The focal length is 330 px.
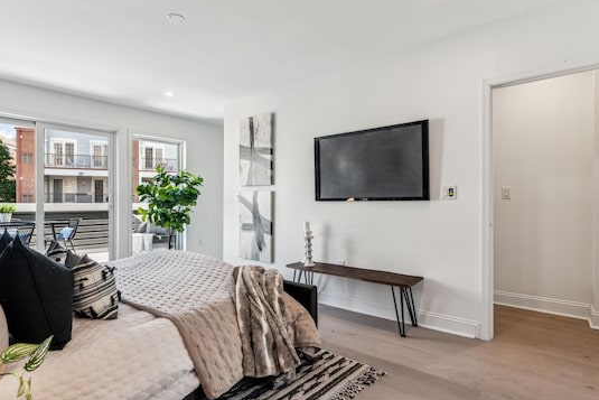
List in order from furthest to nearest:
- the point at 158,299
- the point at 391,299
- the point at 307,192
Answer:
the point at 307,192 → the point at 391,299 → the point at 158,299

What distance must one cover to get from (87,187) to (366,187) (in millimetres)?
3898

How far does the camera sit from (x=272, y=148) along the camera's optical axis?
4.26 m

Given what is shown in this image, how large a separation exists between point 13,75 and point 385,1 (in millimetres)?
4038

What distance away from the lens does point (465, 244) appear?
9.10 feet

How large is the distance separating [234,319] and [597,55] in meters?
2.93

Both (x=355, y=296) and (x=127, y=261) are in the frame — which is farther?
(x=355, y=296)

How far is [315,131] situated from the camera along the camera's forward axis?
384 centimetres

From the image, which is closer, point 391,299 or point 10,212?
point 391,299

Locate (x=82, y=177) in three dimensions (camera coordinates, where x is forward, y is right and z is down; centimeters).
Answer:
(467, -299, -30)

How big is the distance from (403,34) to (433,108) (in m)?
0.68

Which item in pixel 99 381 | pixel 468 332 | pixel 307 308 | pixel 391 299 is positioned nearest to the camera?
pixel 99 381

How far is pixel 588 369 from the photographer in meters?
2.16

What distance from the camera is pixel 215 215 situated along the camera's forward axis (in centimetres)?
611

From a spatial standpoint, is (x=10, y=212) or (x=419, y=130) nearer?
(x=419, y=130)

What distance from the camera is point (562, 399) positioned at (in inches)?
72.4

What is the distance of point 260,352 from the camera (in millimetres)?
1845

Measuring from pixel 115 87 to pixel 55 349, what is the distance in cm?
374

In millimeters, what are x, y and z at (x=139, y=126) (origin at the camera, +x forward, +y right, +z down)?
(5162, -2431, -1117)

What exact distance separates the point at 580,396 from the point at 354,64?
3174mm

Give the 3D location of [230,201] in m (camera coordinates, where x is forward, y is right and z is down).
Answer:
(4.85, -1.00, 0.02)

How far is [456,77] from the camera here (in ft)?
9.41

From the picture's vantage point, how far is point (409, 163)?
3083mm
